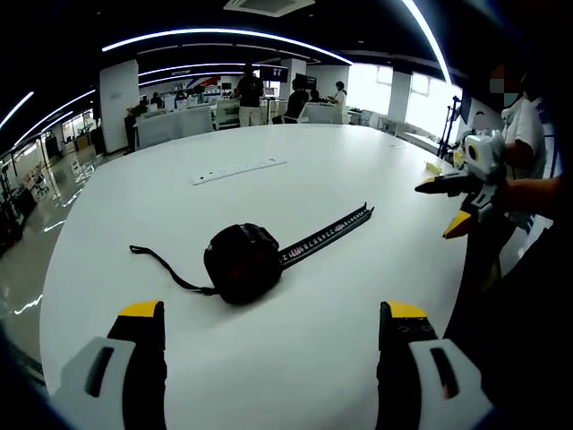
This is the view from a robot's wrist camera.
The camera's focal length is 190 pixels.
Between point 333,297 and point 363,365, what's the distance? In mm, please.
I get 101 mm.

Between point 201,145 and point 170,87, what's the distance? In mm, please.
I get 5957 mm.

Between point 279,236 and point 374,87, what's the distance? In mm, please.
I get 6525 mm.

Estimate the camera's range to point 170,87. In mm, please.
Its depth is about 4131 mm.

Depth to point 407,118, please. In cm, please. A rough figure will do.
Roughly 393 cm.

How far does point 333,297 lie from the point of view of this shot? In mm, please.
Looks like 222 mm.

